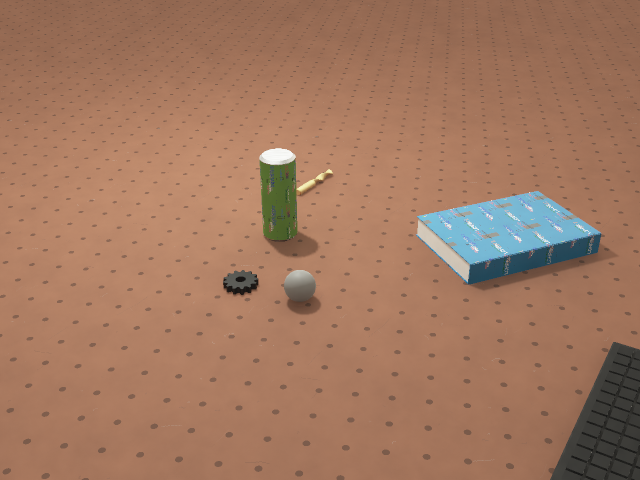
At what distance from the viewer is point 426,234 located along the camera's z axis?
1141 mm

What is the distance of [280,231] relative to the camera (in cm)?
114.3

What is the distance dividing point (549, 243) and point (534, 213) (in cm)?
9.1

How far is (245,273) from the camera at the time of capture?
41.76 inches

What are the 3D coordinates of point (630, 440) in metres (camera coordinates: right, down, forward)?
(0.314, 0.203, 0.768)

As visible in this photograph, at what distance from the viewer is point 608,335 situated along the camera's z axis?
0.947 m

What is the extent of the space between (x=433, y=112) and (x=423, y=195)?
0.404m

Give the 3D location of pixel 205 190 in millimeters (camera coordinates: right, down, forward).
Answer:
(-198, -86, 1312)

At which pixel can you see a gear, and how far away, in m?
(240,282), 1.041 m

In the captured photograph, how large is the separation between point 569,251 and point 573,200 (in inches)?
7.92

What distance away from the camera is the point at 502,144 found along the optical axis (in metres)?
1.479

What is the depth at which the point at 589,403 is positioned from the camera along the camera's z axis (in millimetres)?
820

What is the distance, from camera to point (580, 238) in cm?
109.4

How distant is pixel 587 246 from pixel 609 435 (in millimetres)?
394

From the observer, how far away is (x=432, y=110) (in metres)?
1.645

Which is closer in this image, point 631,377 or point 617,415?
point 617,415

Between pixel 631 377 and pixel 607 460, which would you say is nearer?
pixel 607 460

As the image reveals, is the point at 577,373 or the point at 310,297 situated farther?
the point at 310,297
